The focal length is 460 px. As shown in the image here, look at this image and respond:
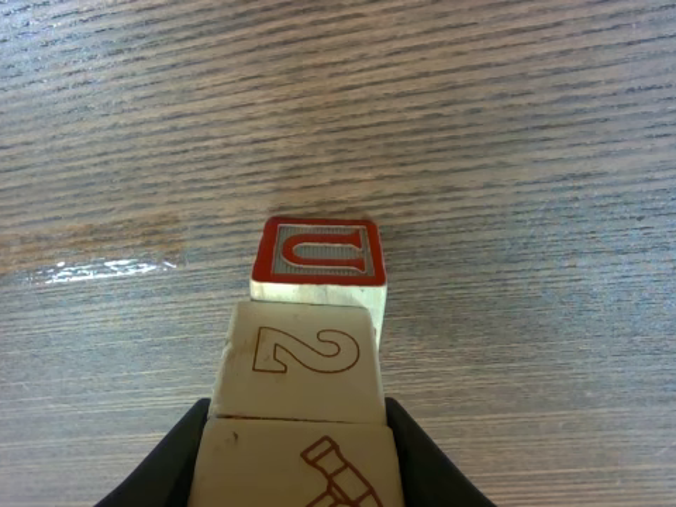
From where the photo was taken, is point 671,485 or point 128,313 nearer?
point 128,313

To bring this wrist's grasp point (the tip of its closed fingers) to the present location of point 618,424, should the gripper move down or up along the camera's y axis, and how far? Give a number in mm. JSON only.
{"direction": "down", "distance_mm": 26}

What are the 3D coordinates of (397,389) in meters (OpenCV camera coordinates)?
(0.020, 0.047, 0.159)

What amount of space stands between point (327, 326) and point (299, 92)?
0.177ft

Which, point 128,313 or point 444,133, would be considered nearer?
point 444,133

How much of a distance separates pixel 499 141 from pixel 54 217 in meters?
0.12

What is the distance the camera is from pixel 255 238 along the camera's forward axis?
12.6 centimetres

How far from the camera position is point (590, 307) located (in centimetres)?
14.1

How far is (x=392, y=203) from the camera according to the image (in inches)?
4.76

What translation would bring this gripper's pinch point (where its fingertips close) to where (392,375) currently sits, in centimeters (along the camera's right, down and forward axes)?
(2.6, 0.6, 6.1)

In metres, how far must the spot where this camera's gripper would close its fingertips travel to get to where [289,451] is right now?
0.02

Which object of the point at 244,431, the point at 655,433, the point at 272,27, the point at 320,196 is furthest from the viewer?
the point at 655,433

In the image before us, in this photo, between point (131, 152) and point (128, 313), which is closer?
point (131, 152)

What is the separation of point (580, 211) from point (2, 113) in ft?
0.49

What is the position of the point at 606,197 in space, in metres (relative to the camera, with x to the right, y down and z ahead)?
(0.068, -0.014, 0.122)

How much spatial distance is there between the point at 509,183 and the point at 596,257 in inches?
1.40

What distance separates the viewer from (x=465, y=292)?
0.14 metres

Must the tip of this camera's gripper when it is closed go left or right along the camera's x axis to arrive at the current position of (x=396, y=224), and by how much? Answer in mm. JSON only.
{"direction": "right", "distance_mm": 24}

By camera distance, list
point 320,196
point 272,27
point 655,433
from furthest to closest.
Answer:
1. point 655,433
2. point 320,196
3. point 272,27

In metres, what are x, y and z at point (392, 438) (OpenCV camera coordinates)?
(0.009, 0.030, 0.075)

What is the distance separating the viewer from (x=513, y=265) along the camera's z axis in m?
0.13

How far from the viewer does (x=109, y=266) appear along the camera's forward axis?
0.425ft

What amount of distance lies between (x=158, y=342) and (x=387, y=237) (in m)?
0.08

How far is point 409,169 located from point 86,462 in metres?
0.18

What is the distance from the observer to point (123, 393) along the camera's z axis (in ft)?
0.52

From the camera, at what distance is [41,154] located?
0.11 meters

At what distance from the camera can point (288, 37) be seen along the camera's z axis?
9.9 centimetres
